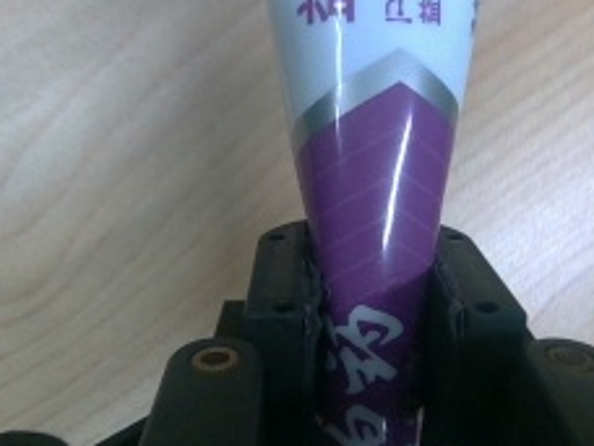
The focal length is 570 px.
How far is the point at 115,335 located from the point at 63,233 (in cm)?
3.0

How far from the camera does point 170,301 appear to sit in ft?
0.489

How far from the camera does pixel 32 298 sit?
0.483ft

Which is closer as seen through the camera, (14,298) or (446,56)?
(446,56)

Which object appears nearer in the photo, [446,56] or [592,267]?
[446,56]

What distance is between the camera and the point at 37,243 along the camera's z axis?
14.7 cm

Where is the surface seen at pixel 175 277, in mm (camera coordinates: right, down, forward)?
(-32, 15, 149)

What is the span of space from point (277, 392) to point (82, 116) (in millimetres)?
101

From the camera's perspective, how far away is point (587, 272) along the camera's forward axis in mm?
155

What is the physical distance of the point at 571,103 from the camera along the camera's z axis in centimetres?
15.4

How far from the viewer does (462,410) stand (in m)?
0.078

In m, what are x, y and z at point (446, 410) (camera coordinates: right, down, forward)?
(0.021, 0.027, 0.078)

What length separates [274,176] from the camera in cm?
15.0

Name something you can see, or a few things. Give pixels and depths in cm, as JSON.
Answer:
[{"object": "purple toothpaste tube", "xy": [381, 163], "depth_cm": 8.0}]

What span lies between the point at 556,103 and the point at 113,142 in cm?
11.9

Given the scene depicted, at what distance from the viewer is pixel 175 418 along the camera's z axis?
0.202 ft

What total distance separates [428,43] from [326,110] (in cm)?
1.6
